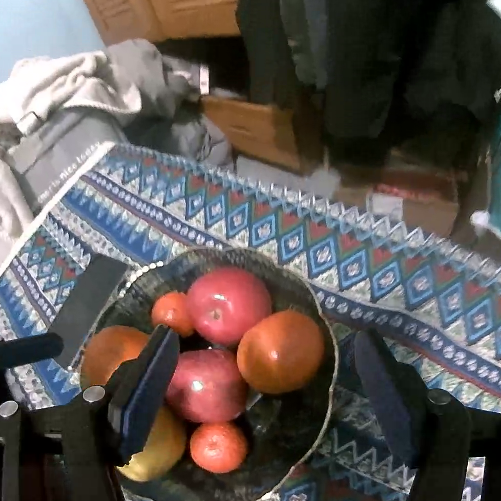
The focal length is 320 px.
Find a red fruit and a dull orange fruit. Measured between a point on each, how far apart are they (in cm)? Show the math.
Red fruit: at (228, 301), depth: about 25.7 cm
Dull orange fruit: at (279, 354), depth: about 21.1 cm
Offset in the image plane: about 5.0 cm
Depth offset = 25.7 - 21.1 = 4.6 cm
Distance = sqrt(offset in the image plane^2 + depth offset^2) = sqrt(5.0^2 + 4.6^2) = 6.8 cm
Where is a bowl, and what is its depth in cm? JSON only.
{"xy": [285, 426], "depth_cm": 23.4}
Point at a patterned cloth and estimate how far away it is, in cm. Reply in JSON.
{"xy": [484, 333], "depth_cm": 22.8}
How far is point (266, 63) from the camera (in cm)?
49.8
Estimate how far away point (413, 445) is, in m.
0.060
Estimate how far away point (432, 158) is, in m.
0.652
